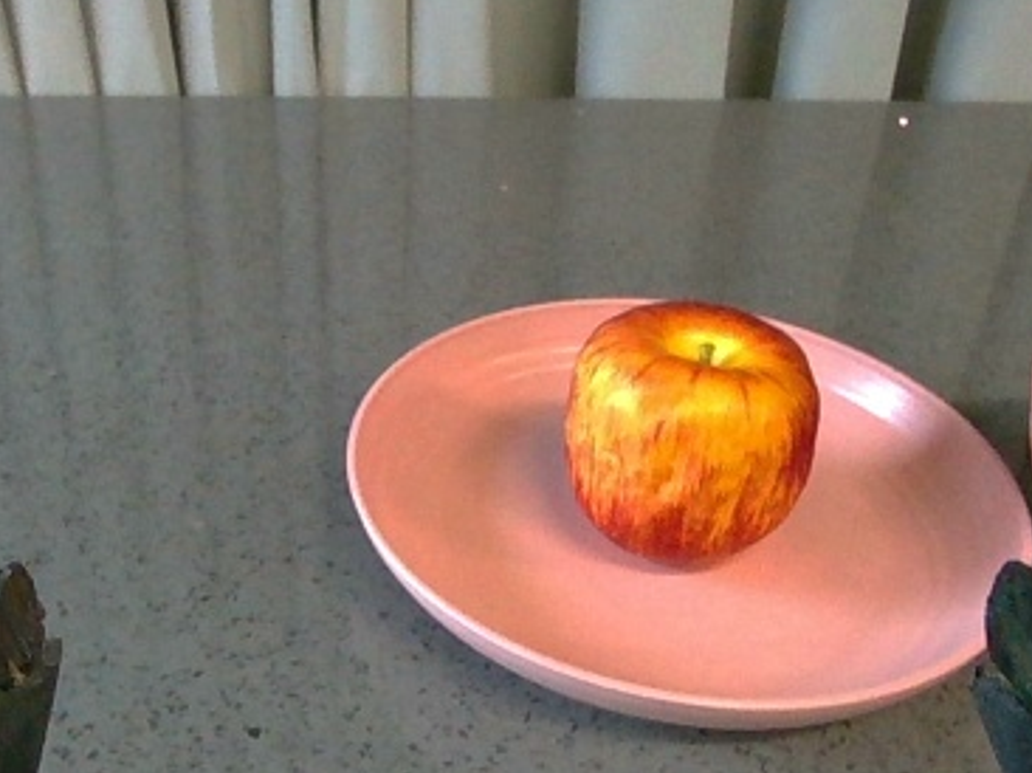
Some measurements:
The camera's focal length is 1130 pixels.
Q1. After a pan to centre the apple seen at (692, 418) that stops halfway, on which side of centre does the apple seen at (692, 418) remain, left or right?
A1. Right.

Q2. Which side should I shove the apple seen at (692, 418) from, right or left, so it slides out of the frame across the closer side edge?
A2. Left.

